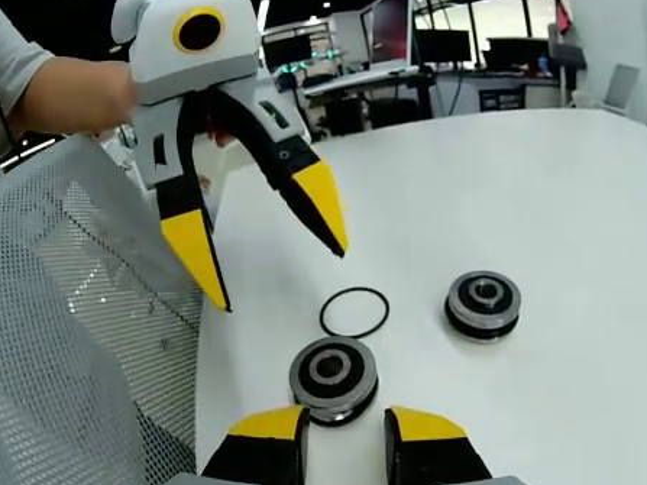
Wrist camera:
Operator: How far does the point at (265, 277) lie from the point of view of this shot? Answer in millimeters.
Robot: approx. 236 millimeters
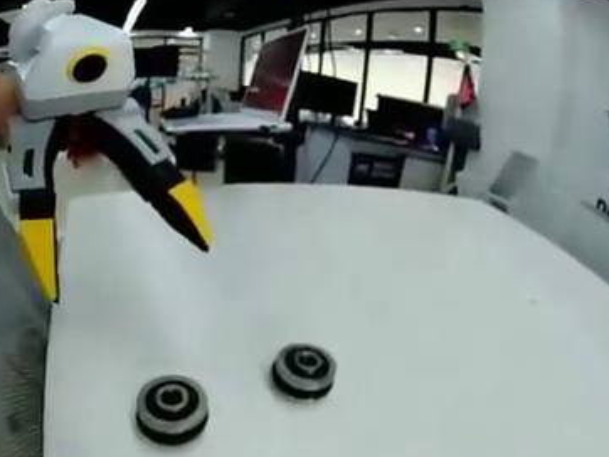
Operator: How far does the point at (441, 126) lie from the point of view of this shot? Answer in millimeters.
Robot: approx. 2352 millimeters
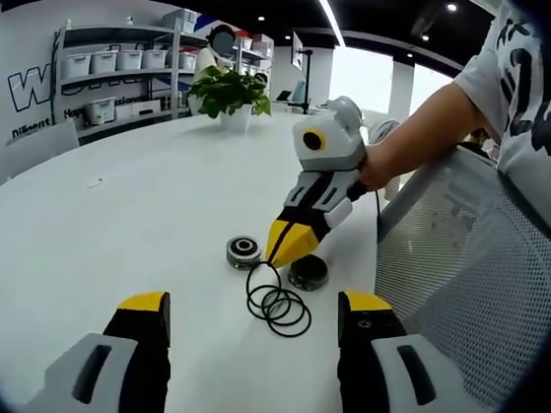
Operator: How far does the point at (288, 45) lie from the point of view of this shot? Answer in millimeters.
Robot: approx. 4397 millimeters
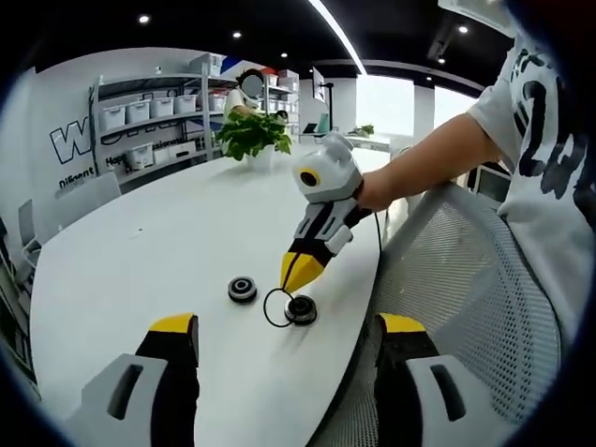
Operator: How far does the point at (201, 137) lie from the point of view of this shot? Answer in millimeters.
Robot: approx. 2537 millimeters
